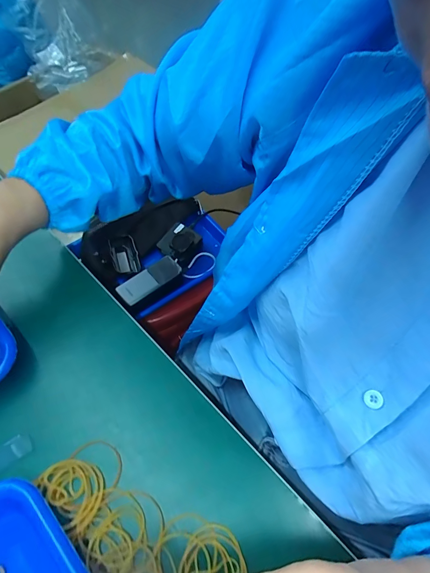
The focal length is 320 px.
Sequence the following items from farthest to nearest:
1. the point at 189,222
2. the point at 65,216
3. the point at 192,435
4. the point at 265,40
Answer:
1. the point at 189,222
2. the point at 65,216
3. the point at 192,435
4. the point at 265,40

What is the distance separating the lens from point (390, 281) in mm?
194

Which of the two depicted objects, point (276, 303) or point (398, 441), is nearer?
point (398, 441)

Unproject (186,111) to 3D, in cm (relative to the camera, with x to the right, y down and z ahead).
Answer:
(-2.5, -15.0, 27.4)

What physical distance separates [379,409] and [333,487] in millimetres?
96

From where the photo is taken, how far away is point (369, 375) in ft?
0.730

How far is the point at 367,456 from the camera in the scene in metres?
0.218

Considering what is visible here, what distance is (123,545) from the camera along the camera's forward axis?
0.763 feet

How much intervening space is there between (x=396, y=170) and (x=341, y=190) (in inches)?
1.15

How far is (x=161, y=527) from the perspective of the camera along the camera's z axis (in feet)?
0.788

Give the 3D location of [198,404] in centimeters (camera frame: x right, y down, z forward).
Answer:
(-1.5, 10.7, 29.0)

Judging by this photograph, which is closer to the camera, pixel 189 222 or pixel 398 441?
pixel 398 441

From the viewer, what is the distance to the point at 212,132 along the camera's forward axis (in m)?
0.256

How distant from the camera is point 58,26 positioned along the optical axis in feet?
3.131

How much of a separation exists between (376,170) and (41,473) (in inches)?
12.72

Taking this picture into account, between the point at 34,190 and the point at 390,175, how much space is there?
29.1cm

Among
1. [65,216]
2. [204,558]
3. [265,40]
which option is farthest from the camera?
[65,216]

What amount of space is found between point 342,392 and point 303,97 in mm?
197

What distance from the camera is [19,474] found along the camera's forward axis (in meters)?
0.258

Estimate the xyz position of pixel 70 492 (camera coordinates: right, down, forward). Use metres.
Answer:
(-0.113, 0.161, 0.250)

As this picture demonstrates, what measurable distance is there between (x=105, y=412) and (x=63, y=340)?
0.097 metres

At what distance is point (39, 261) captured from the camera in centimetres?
37.8

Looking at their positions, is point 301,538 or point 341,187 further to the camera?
point 301,538
